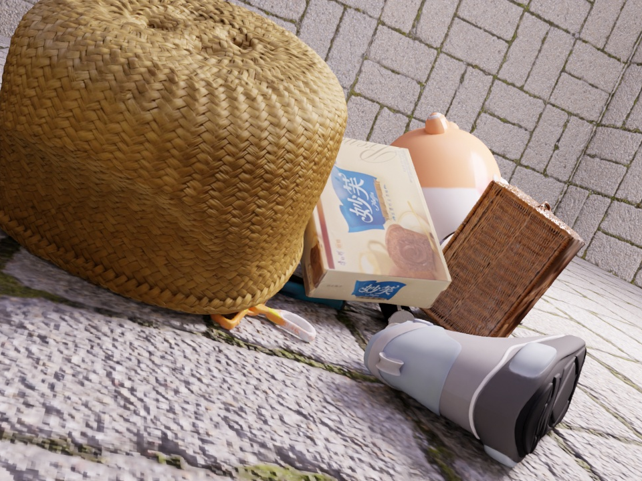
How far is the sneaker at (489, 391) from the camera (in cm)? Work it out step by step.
Edge pixels: (395, 315), (555, 426)
True size across the line of sight ~ 18.1 cm
Size in the image = sqrt((555 - 395)**2 + (426 - 315)**2) = 195 px
Focal length ~ 610 px
Distance from the camera = focal length * true size / size in the image = 610 * 18.1 / 195 = 56.6 cm
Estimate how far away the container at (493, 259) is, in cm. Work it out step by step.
Edge pixels: (547, 202), (454, 331)
True size across the line of sight ~ 19.9 cm
Size in the image = sqrt((547 - 454)**2 + (331 - 202)**2) = 159 px
Distance from the camera = focal length * true size / size in the image = 610 * 19.9 / 159 = 76.3 cm
